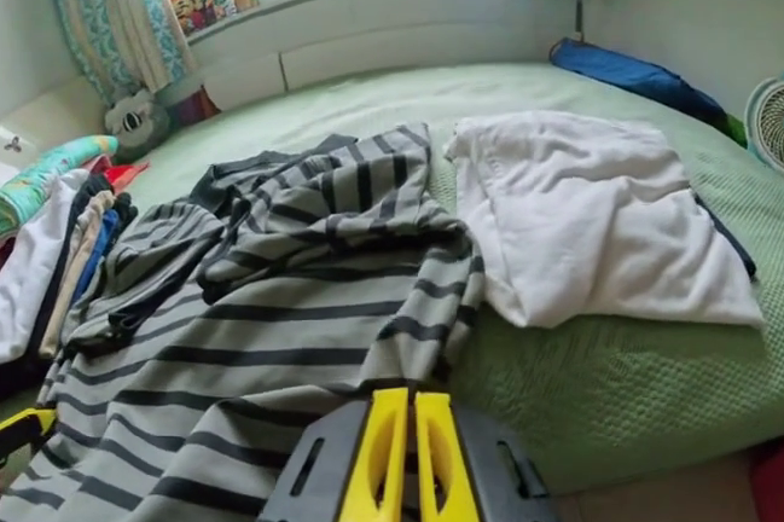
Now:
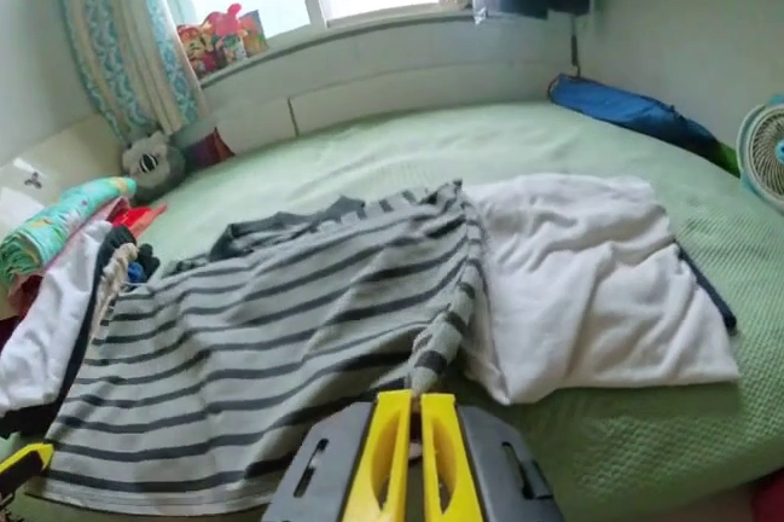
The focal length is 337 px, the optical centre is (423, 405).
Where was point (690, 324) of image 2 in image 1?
[713, 262]
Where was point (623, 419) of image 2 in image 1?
[649, 355]
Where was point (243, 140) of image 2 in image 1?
[230, 97]
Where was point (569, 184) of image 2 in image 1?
[579, 121]
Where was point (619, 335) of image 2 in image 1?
[643, 262]
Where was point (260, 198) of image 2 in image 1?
[246, 145]
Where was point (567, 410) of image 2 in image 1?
[588, 339]
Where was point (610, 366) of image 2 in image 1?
[635, 294]
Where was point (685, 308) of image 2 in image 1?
[707, 247]
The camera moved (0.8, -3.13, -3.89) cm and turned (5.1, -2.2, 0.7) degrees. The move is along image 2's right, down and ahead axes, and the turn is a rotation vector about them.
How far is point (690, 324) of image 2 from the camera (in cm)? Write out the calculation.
Match in image 1: (713, 262)
Lens distortion: too large to triangulate
Estimated depth: about 25.1 cm
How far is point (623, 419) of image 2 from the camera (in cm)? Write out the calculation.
Match in image 1: (649, 355)
Lens distortion: too large to triangulate
Estimated depth: about 24.7 cm
